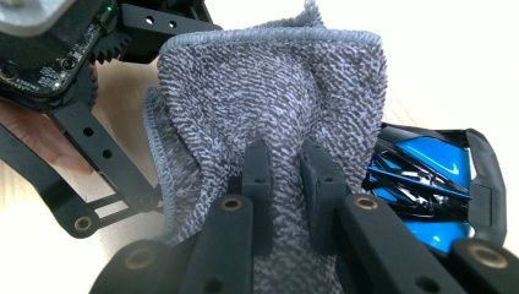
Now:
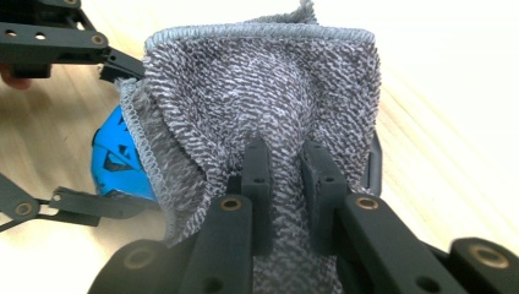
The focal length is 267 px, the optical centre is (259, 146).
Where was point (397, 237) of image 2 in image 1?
on the gripper
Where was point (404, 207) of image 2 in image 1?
hidden
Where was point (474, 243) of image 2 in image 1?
on the gripper
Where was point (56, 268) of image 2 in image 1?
hidden
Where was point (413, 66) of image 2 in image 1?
[510, 96]
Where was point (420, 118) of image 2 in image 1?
[517, 151]
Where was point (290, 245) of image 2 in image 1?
moved
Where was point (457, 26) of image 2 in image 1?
out of view
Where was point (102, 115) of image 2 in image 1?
hidden
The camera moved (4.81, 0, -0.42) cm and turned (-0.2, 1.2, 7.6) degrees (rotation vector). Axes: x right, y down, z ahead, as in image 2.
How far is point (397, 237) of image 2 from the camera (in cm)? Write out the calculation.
Same point in image 1: it moves with the camera, so can't triangulate
Estimated depth ≈ 5.5 cm
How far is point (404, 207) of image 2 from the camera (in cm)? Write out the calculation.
Same point in image 1: hidden, so can't triangulate
Estimated depth ≈ 14.6 cm
